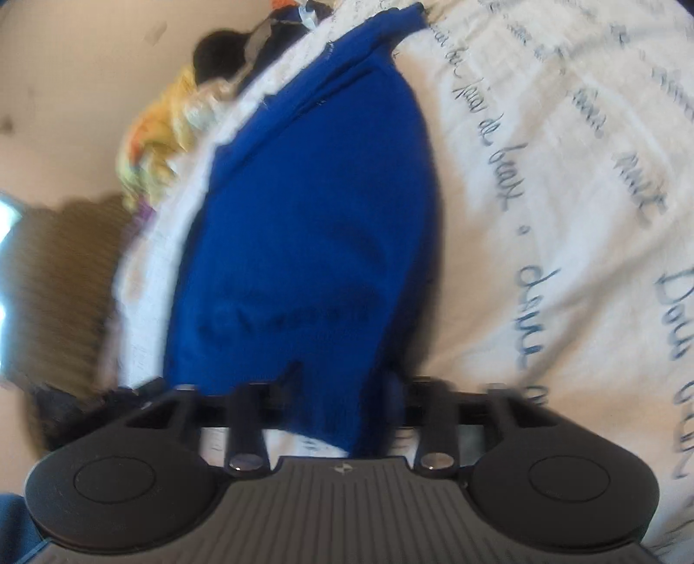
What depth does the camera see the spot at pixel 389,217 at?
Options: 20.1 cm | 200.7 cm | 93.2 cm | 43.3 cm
20.1 cm
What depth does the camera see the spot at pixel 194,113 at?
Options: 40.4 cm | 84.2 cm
84.2 cm
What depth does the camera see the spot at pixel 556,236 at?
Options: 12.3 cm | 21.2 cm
12.3 cm
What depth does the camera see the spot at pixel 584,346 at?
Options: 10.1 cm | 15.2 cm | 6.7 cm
10.1 cm
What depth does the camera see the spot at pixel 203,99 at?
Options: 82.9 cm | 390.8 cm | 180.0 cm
82.9 cm
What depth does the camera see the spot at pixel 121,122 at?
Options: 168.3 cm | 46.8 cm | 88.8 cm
168.3 cm
